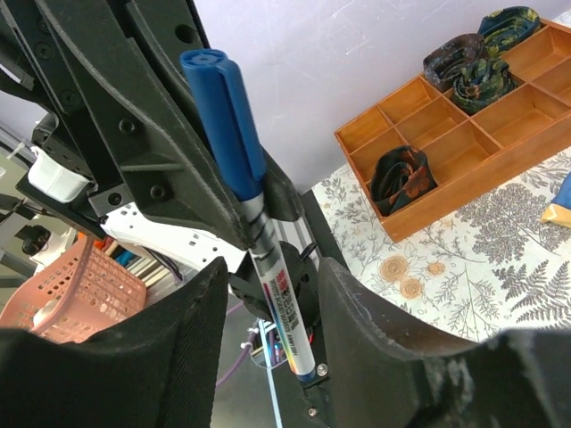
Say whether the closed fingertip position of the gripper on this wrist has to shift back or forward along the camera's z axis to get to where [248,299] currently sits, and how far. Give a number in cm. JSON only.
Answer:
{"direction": "forward", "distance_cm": 29.5}

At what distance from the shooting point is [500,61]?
54.7cm

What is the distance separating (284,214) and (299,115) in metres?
0.604

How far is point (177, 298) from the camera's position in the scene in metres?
0.098

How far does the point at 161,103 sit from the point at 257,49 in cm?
53.4

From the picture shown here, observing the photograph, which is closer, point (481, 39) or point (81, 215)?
point (81, 215)

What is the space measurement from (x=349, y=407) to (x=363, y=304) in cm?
2.4

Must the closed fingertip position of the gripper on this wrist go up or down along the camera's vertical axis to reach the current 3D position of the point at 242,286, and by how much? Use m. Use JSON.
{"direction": "down", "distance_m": 0.063}

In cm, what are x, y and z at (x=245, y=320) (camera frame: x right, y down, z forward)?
(-6.3, 16.9, 60.9)

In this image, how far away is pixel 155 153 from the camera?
157 mm

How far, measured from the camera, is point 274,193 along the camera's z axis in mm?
113

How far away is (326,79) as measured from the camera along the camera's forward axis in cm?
66.2

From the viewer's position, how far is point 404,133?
613 millimetres

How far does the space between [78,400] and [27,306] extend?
3.034 ft

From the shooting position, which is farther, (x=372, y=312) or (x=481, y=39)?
(x=481, y=39)

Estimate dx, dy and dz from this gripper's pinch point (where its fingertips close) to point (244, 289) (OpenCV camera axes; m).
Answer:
(-0.043, 0.066, 0.289)

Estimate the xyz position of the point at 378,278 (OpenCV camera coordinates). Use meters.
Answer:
(0.124, 0.087, 0.518)

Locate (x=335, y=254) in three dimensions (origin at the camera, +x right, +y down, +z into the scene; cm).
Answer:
(7.5, 6.2, 58.9)

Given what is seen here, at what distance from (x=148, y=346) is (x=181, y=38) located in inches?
4.78

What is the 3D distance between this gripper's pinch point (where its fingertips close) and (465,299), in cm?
36.1

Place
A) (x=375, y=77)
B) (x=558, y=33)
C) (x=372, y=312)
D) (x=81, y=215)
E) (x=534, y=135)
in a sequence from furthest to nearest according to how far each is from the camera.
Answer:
(x=375, y=77), (x=558, y=33), (x=81, y=215), (x=534, y=135), (x=372, y=312)

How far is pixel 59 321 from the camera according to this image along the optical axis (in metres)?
0.624

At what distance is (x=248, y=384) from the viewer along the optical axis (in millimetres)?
529

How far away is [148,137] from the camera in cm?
15.8

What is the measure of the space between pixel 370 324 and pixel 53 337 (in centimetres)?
71.7

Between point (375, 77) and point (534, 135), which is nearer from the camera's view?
point (534, 135)

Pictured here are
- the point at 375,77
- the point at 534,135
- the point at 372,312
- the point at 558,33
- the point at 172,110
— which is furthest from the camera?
the point at 375,77
